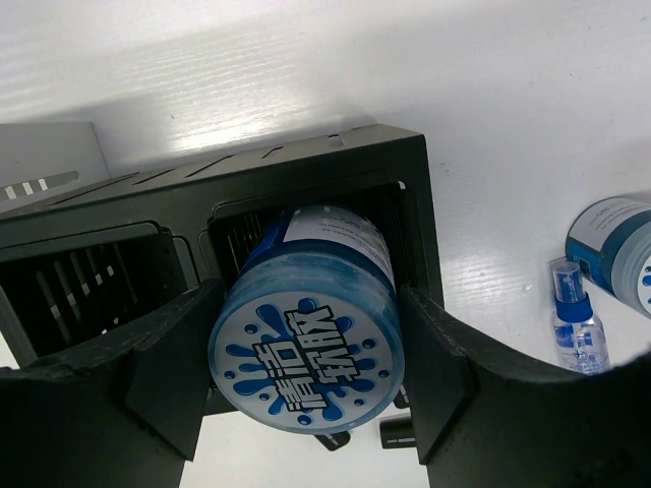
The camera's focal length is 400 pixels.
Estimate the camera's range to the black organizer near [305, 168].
0.148 m
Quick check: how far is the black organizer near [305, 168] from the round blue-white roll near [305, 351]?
0.067 m
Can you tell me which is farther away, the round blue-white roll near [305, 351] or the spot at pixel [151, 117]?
the spot at pixel [151, 117]
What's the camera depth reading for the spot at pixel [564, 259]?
0.297 m
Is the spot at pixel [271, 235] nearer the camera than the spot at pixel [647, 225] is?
yes
